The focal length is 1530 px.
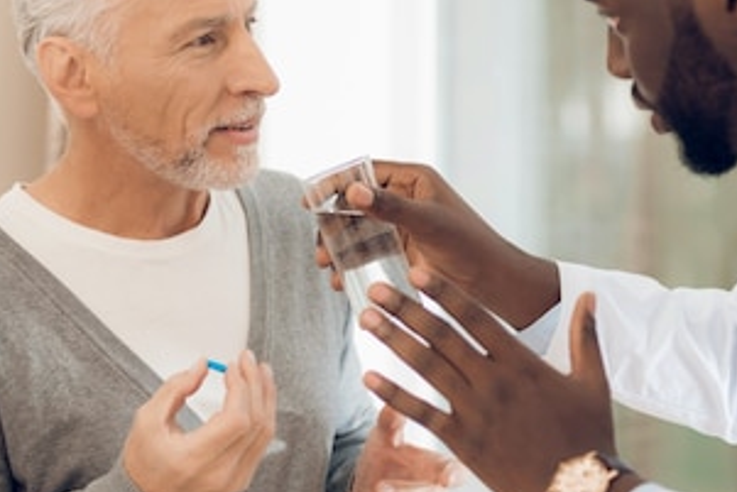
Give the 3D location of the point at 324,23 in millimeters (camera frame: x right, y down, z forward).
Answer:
(-85, -428, 2953)

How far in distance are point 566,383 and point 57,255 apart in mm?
716

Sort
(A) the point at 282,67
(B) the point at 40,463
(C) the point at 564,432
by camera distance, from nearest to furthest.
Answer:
(C) the point at 564,432 → (B) the point at 40,463 → (A) the point at 282,67

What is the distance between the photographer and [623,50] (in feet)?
4.44

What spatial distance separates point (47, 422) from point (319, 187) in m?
0.39

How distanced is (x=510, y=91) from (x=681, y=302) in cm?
134

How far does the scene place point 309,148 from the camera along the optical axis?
292cm

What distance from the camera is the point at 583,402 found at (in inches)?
47.2

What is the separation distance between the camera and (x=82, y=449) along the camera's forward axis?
1622 millimetres

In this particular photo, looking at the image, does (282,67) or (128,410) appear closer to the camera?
(128,410)

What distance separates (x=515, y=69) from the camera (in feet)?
9.88

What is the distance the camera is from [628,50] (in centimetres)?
130

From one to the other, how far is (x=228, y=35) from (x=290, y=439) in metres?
0.47

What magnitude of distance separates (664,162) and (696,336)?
1175 mm

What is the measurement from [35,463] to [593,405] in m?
0.69

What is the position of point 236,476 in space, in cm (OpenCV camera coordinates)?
(-13, 22, 146)

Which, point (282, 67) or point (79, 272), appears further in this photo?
point (282, 67)

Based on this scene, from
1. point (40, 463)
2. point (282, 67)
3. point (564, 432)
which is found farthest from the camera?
point (282, 67)

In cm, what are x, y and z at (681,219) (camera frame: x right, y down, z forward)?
(57, -5, 281)

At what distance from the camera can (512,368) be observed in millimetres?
1210

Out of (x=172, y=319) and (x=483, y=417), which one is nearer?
(x=483, y=417)

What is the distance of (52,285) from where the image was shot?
167 centimetres

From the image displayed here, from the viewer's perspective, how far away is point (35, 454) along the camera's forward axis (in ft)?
5.33
